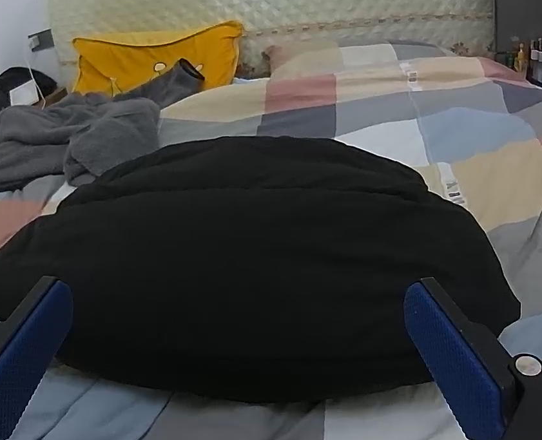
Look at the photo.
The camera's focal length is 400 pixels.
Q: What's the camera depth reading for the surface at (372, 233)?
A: 13.3 inches
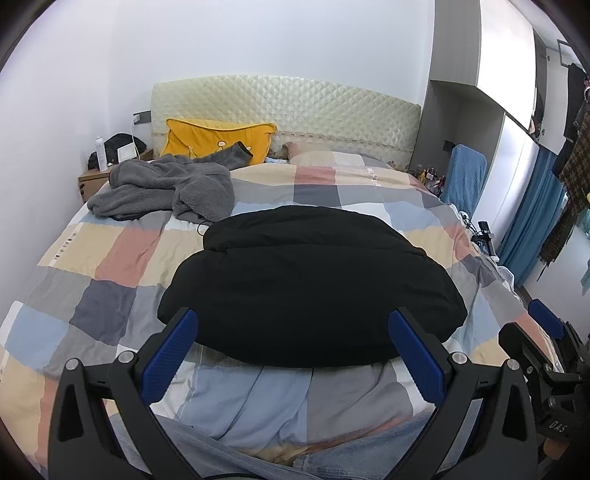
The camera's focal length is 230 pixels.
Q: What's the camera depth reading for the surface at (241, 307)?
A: 11.3 inches
